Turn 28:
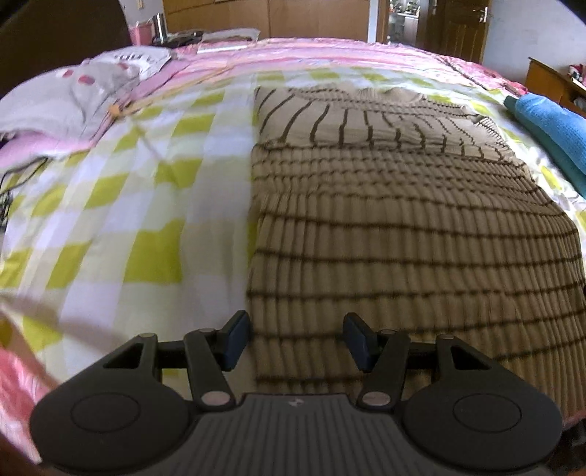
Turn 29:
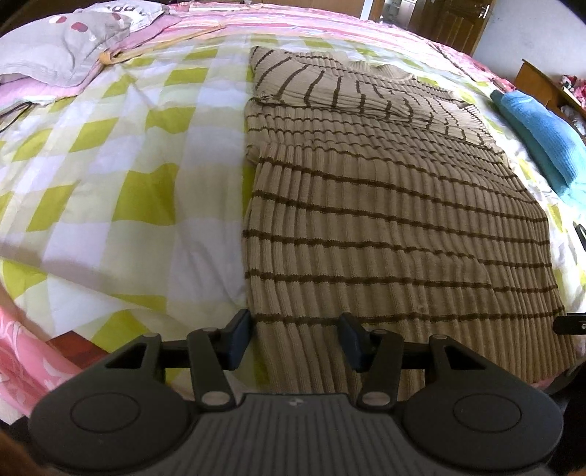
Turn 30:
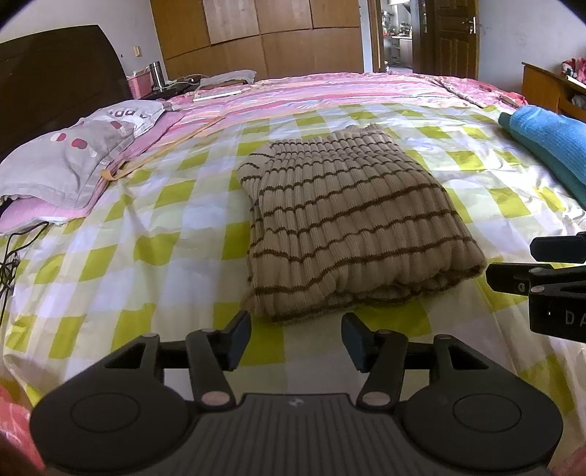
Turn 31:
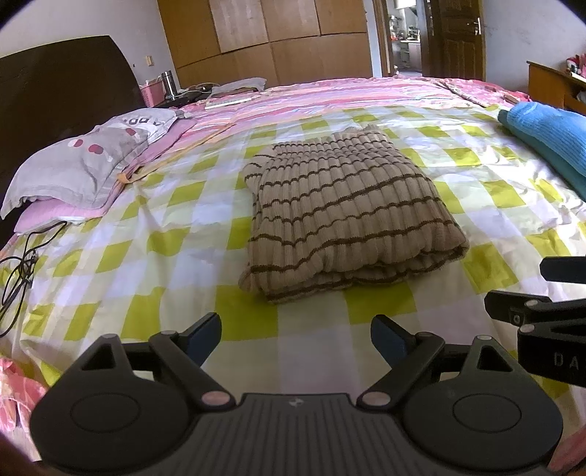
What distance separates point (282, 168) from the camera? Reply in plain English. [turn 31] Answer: The range from the camera to point (282, 168) is 29 cm.
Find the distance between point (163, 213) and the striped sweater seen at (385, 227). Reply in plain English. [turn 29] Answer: distance from point (163, 213) to the striped sweater seen at (385, 227) is roughly 16 cm
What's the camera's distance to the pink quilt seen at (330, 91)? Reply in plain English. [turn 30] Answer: The z-distance from the camera to the pink quilt seen at (330, 91) is 77 cm.
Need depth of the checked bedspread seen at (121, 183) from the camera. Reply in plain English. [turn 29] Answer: The camera is separated from the checked bedspread seen at (121, 183) by 19 cm.
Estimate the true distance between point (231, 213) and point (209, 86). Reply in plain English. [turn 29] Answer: The 3D distance between point (231, 213) and point (209, 86) comes to 22 cm.
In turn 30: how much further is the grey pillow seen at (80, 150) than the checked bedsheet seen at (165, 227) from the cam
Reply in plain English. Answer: The range offset of the grey pillow seen at (80, 150) beyond the checked bedsheet seen at (165, 227) is 10 cm.
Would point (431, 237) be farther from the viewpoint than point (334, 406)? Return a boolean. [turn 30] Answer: true
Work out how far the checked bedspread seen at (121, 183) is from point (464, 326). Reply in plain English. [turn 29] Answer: The checked bedspread seen at (121, 183) and point (464, 326) are 30 cm apart.
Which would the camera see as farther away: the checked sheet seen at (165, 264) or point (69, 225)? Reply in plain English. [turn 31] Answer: Of the checked sheet seen at (165, 264) and point (69, 225), the one with the larger depth is point (69, 225).
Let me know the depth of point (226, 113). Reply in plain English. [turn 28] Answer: Point (226, 113) sits 35 cm from the camera.
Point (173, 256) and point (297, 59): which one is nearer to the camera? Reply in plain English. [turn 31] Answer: The nearer to the camera, of point (173, 256) and point (297, 59), is point (173, 256).
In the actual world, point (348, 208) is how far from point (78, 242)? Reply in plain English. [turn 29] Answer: The real-world distance between point (348, 208) and point (78, 242) is approximately 21 cm.
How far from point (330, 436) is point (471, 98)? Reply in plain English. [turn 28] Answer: A straight line from point (471, 98) to point (330, 436) would be 73 cm long.
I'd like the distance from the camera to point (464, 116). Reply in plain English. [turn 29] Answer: The depth at point (464, 116) is 32 cm.
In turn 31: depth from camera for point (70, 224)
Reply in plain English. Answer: The depth of point (70, 224) is 43 cm.
